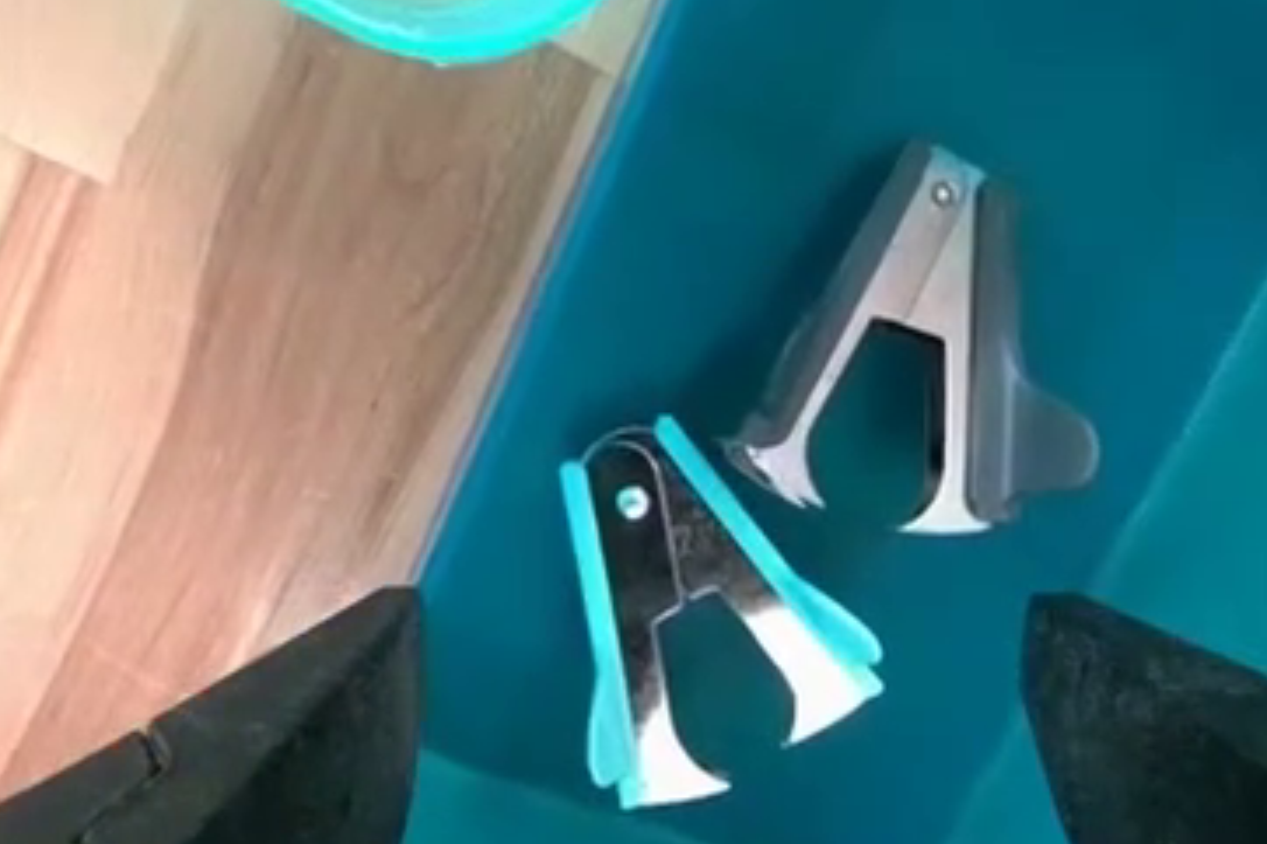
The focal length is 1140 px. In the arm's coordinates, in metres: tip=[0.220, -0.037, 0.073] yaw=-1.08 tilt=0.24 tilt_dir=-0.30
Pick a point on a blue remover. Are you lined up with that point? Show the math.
Blue remover: at (698, 551)
Spot straight below the gripper: (619, 522)
Offset right in the picture ≈ 0.011 m
Offset up in the picture ≈ -0.005 m
Picture right, in the arm's axes = (cos(yaw), sin(yaw)) = (cos(-1.08), sin(-1.08)) = (0.471, -0.882)
Picture up, in the arm's axes = (-sin(yaw), cos(yaw)) = (0.882, 0.471)
Move = offset right · picture right + offset up · picture up = 0.011 · (0.471, -0.882) + (-0.005) · (0.882, 0.471) = (0.001, -0.012) m
Target = tip + move = (0.220, -0.037) + (0.001, -0.012) = (0.221, -0.049) m
Length of the move = √(0.001² + (-0.012)²) = 0.012 m
Lined up (within 0.02 m)? 0.012 < 0.02, so yes
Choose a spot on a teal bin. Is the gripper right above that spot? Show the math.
Teal bin: at (1247, 316)
Spot straight below the gripper: (619, 522)
Offset right in the picture ≈ 0.109 m
Offset up in the picture ≈ 0.029 m
Picture right, in the arm's axes = (cos(yaw), sin(yaw)) = (cos(-1.08), sin(-1.08)) = (0.471, -0.882)
Picture up, in the arm's axes = (-sin(yaw), cos(yaw)) = (0.882, 0.471)
Move = offset right · picture right + offset up · picture up = 0.109 · (0.471, -0.882) + 0.029 · (0.882, 0.471) = (0.077, -0.082) m
Target = tip + move = (0.220, -0.037) + (0.077, -0.082) = (0.297, -0.119) m
Length of the move = √(0.077² + (-0.082)²) = 0.112 m
Lined up (within 0.02 m)? 0.112 ≥ 0.02, so no
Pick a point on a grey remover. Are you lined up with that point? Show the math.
Grey remover: at (929, 253)
Spot straight below the gripper: (619, 522)
Offset right in the picture ≈ 0.044 m
Offset up in the picture ≈ 0.039 m
Picture right, in the arm's axes = (cos(yaw), sin(yaw)) = (cos(-1.08), sin(-1.08)) = (0.471, -0.882)
Picture up, in the arm's axes = (-sin(yaw), cos(yaw)) = (0.882, 0.471)
Move = offset right · picture right + offset up · picture up = 0.044 · (0.471, -0.882) + 0.039 · (0.882, 0.471) = (0.055, -0.020) m
Target = tip + move = (0.220, -0.037) + (0.055, -0.020) = (0.275, -0.057) m
Length of the move = √(0.055² + (-0.020)²) = 0.059 m
Lined up (within 0.02 m)? 0.059 ≥ 0.02, so no
